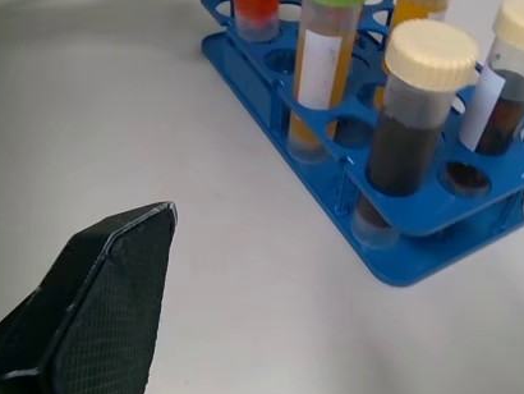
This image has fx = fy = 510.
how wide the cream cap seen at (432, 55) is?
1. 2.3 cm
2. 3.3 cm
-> 2
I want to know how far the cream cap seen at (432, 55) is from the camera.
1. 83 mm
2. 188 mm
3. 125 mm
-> 2
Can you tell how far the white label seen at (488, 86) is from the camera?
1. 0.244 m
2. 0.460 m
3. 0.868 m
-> 1
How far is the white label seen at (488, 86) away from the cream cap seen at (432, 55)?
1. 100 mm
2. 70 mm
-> 2
